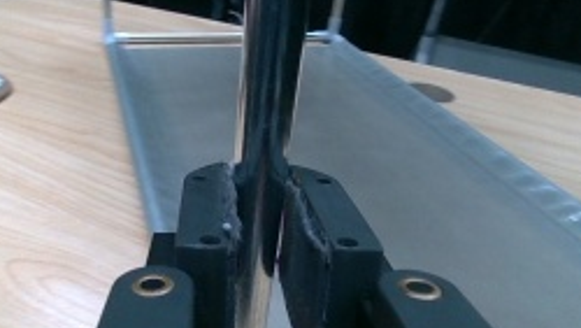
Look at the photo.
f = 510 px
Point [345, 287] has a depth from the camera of 7.7 centimeters.
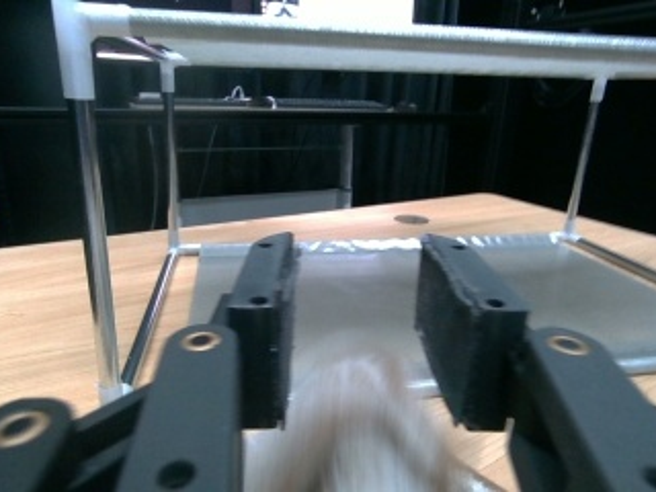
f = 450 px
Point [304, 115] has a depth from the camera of 138.3 centimeters.
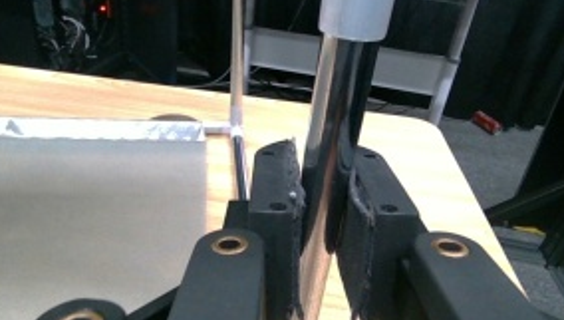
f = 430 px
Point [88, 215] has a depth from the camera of 27.0 centimeters.
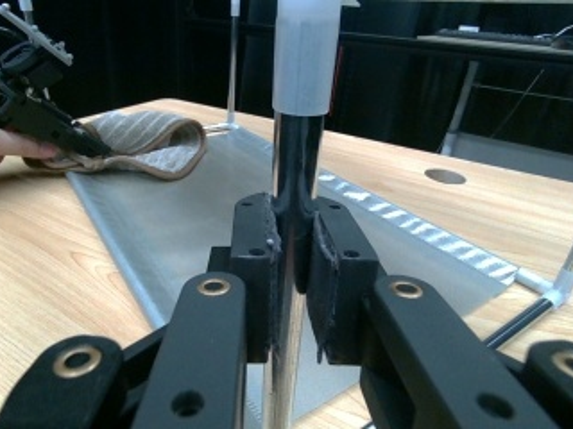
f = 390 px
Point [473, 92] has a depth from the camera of 165.9 centimeters.
